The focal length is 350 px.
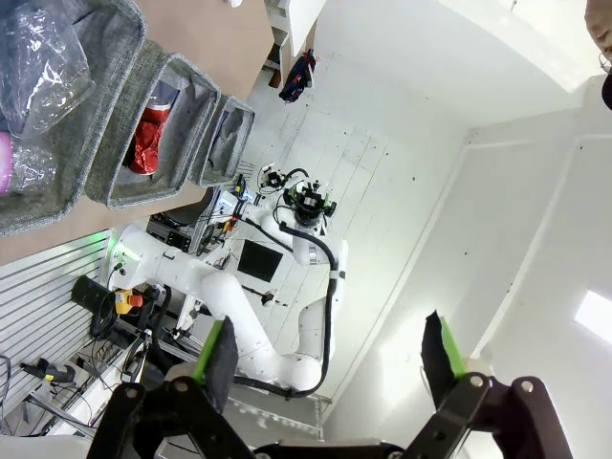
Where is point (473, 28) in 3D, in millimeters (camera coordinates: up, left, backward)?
(1369, -1088, -1832)

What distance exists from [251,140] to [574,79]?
318.0cm

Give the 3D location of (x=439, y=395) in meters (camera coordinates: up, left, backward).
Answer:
(-0.057, -0.046, -0.108)

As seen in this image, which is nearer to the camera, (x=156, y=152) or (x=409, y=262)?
(x=156, y=152)

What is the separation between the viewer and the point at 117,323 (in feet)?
3.569

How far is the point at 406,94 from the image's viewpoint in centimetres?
367.3

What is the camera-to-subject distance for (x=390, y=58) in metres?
2.944

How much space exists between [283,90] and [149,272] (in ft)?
7.185

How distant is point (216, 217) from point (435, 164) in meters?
2.758

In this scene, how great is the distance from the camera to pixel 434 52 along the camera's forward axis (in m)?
2.432

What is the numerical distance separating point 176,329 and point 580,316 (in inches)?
96.24

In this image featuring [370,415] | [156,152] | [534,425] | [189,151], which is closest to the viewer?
[534,425]

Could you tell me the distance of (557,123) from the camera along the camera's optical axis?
84.02 inches

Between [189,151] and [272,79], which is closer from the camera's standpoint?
[189,151]

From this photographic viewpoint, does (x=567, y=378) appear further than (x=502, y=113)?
No

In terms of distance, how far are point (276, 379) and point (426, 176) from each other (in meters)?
3.396

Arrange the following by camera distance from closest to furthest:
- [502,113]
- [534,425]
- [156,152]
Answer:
[534,425]
[156,152]
[502,113]

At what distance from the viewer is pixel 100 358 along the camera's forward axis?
0.951 meters

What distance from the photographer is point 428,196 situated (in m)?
3.840

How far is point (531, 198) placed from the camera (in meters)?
2.216

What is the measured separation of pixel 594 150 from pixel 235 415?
143.20 inches

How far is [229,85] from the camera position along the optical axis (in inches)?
33.71

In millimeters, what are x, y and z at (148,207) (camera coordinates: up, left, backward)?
(61, 358, -715)
